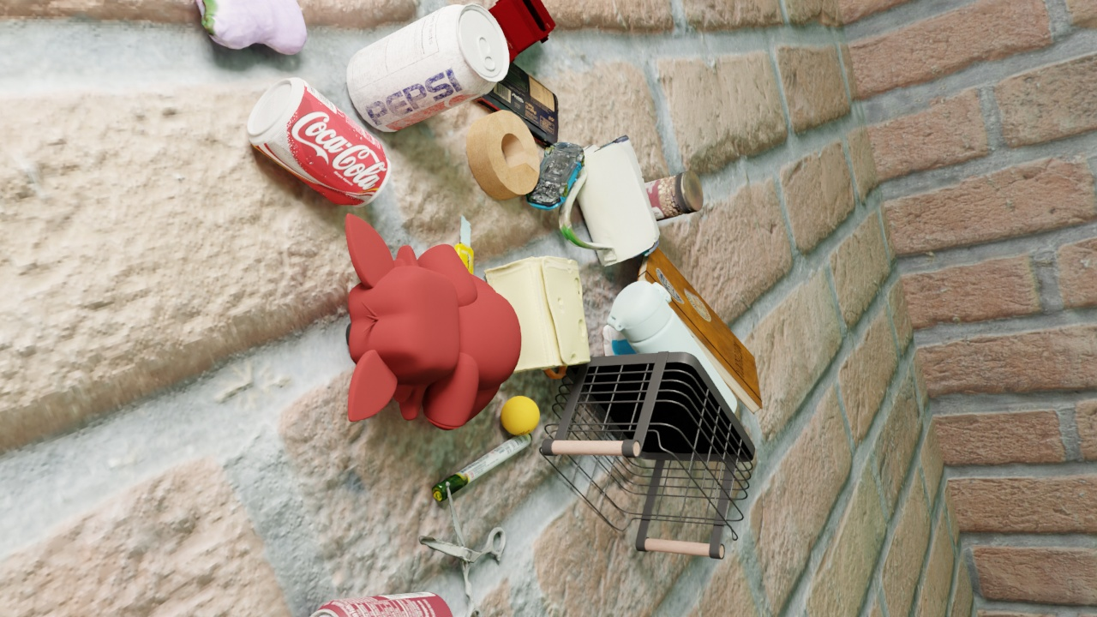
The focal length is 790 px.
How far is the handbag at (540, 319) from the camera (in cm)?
83.3
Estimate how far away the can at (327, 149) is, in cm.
63.4
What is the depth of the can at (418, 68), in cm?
69.5
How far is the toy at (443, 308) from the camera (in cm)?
65.5
